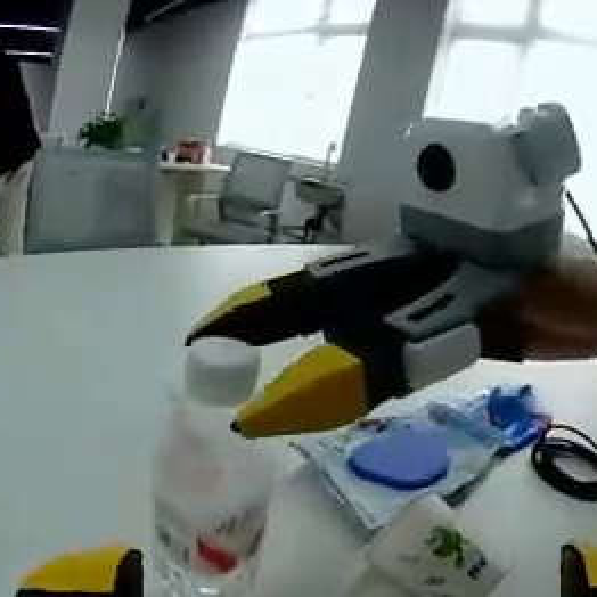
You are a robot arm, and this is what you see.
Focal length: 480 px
- Let me know whether the white cap located at (224, 367) exceeds 0.49 inches in width.
A: Yes B: No
- A: Yes
- Along the viewing direction, how far away is the white cap located at (224, 367)?
A: 8 inches B: 12 inches
- A: 8 inches
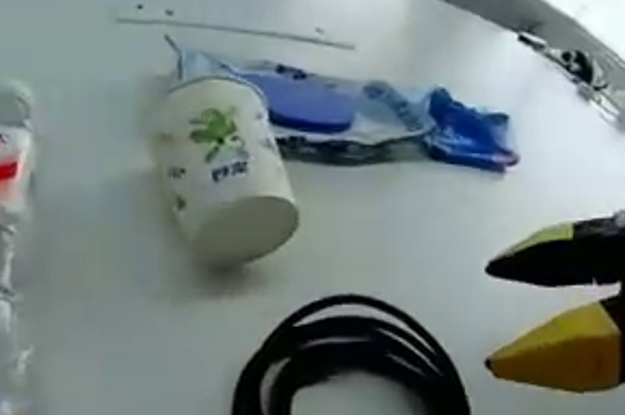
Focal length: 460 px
- Let me know whether the paper cup located at (217, 158) exceeds 1.2 inches in width.
A: Yes B: No
- A: Yes
- Along the viewing direction, how far away is the paper cup located at (217, 158)?
A: 2 inches B: 4 inches C: 1 inch D: 8 inches
- D: 8 inches
